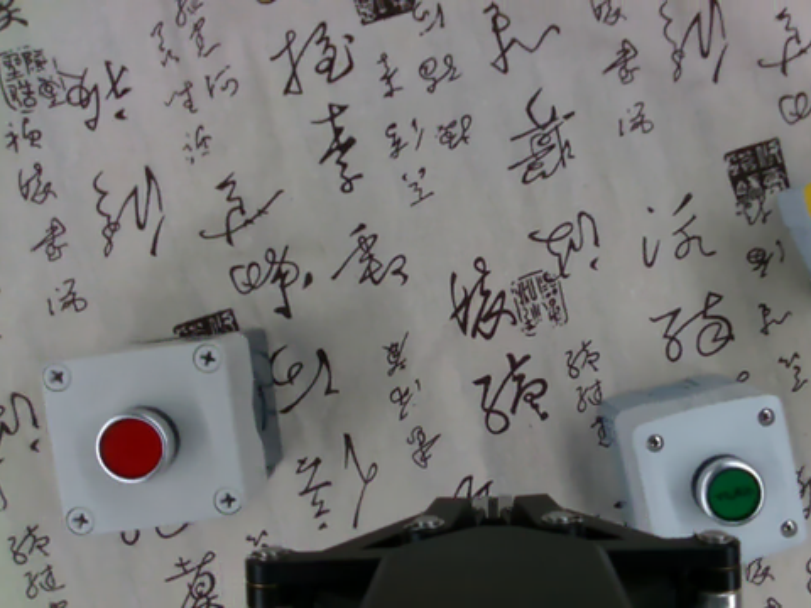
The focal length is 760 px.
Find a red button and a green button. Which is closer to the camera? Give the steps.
Red button: at (129, 445), depth ≈ 29.9 cm
Green button: at (734, 492), depth ≈ 33.3 cm
Depths: 29.9 < 33.3
Answer: red button
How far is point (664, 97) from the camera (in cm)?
40.0
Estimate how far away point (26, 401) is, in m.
0.384
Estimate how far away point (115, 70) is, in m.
0.380
